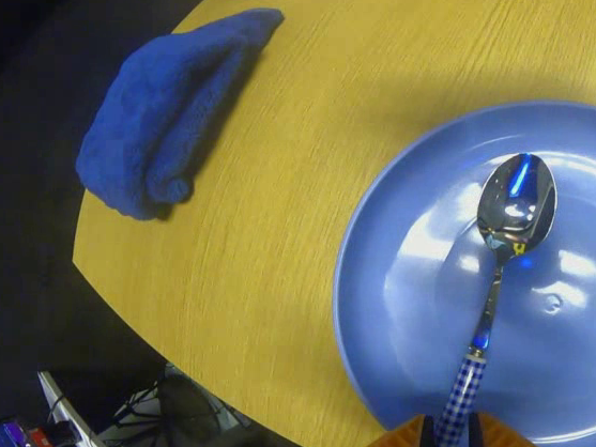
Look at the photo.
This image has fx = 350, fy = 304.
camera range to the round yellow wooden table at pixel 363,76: 0.21 m
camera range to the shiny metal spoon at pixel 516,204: 0.12 m
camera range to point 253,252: 0.23 m
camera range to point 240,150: 0.26 m
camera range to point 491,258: 0.14 m
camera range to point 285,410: 0.20 m
